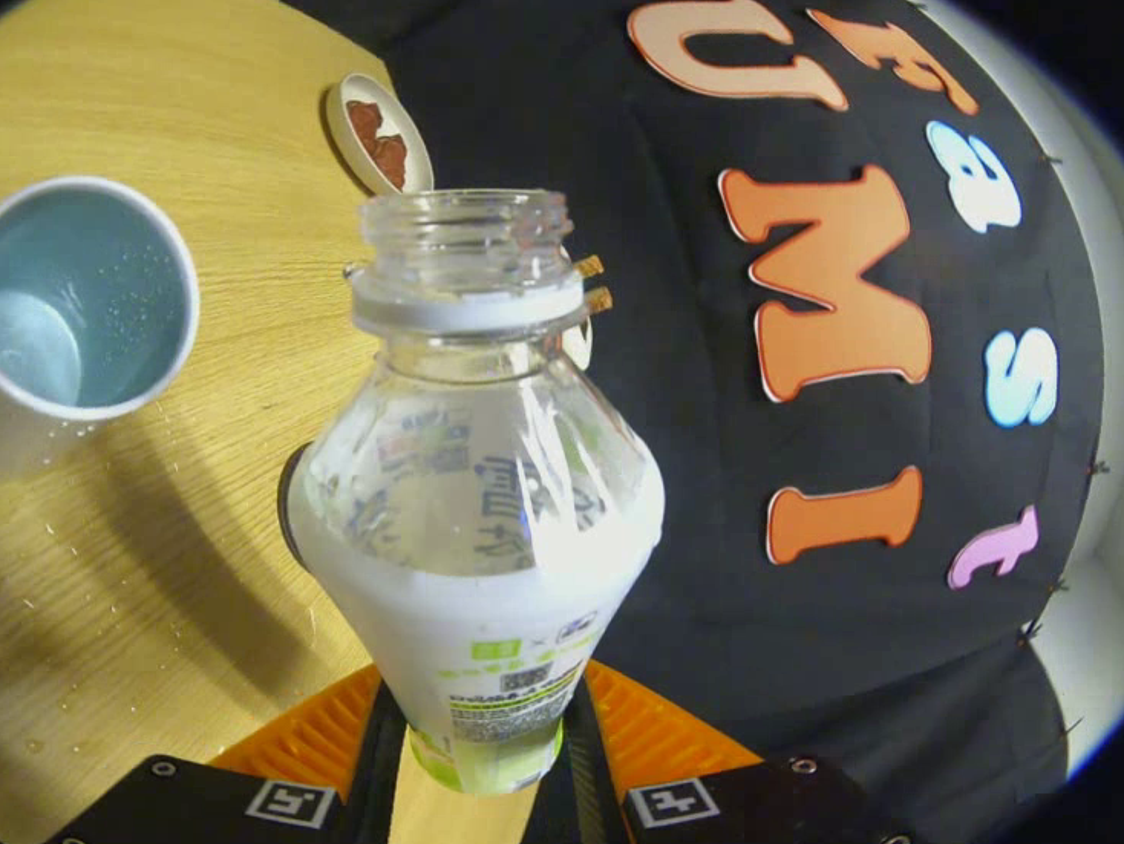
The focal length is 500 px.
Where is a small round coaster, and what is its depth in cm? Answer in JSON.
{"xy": [379, 130], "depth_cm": 44.4}
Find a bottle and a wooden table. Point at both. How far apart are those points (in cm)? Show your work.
Bottle: pixel (475, 500), depth ~ 6.7 cm
Wooden table: pixel (138, 576), depth ~ 18.6 cm
Gap in the image plane ~ 17.1 cm
Depth gap = 18.6 - 6.7 = 11.9 cm
Distance = sqrt(gap in the image plane**2 + depth gap**2) = sqrt(17.1**2 + 11.9**2) = 20.8 cm
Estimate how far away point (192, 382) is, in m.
0.24
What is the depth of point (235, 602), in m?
0.24
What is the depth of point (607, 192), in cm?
58.4
